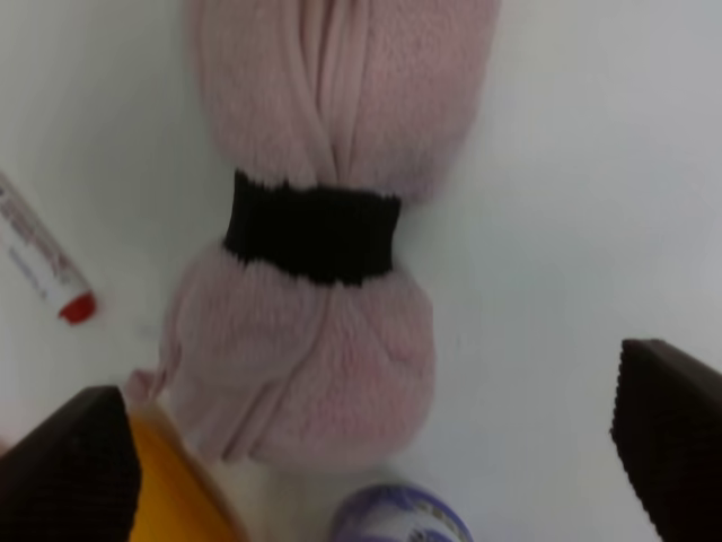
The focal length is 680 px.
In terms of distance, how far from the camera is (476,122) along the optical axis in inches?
9.90

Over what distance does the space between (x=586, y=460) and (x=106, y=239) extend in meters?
0.218

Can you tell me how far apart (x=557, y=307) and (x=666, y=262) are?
4.0 cm

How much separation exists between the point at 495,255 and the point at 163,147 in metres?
0.145

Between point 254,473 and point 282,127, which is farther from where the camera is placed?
point 254,473

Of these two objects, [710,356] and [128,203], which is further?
[128,203]

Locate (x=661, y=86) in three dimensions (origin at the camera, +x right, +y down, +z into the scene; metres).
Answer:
(0.103, -0.064, 0.233)

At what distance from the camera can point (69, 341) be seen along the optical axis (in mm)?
313

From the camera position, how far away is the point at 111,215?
29.8 cm

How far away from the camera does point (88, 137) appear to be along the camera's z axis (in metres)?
0.297

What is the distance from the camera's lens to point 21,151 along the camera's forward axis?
0.306m

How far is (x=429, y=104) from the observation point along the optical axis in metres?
0.252

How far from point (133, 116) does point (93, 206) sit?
0.143 ft

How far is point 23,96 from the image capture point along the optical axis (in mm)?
303

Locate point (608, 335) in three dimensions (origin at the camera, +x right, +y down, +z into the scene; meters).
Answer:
(0.091, 0.022, 0.248)

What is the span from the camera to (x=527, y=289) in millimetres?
253

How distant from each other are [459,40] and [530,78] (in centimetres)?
2.9

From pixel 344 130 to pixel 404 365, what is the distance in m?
0.095

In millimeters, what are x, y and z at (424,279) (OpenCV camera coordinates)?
(26, 2, 264)

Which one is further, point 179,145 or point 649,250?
point 179,145

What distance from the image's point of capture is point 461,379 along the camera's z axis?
265 millimetres
